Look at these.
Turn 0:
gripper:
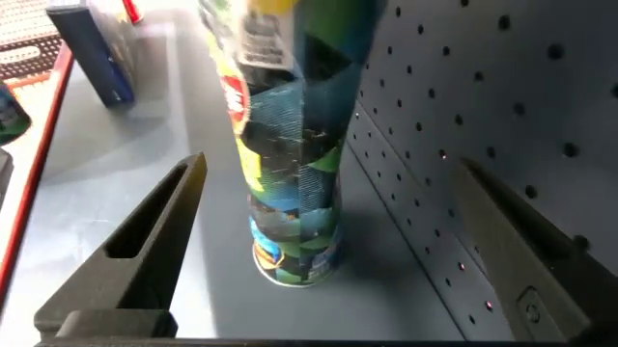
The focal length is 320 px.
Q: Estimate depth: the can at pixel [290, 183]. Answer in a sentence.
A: Along the camera's viewing axis, the can at pixel [290, 183] is 13.0 cm out.
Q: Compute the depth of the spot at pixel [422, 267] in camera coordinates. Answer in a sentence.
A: The spot at pixel [422, 267] has a depth from the camera of 23.9 cm.
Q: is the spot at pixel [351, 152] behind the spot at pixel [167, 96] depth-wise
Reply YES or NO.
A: NO
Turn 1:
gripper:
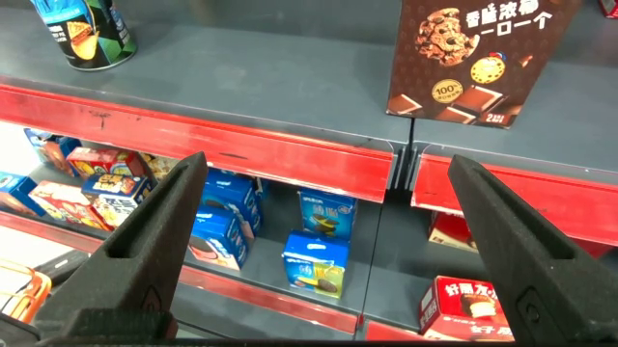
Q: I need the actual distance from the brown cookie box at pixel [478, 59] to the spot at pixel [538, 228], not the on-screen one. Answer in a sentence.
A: The Euclidean distance from the brown cookie box at pixel [478, 59] to the spot at pixel [538, 228] measures 15.1 cm.
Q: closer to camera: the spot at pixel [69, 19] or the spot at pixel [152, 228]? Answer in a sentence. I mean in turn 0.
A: Between the spot at pixel [69, 19] and the spot at pixel [152, 228], the one more in the foreground is the spot at pixel [152, 228].
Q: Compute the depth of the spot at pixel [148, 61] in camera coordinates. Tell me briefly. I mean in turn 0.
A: The depth of the spot at pixel [148, 61] is 44.6 cm.
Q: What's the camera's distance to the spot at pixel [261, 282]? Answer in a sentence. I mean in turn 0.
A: The image puts the spot at pixel [261, 282] at a depth of 24.3 cm.
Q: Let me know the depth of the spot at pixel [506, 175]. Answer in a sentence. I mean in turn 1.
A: The spot at pixel [506, 175] lies at roughly 21.5 cm from the camera.
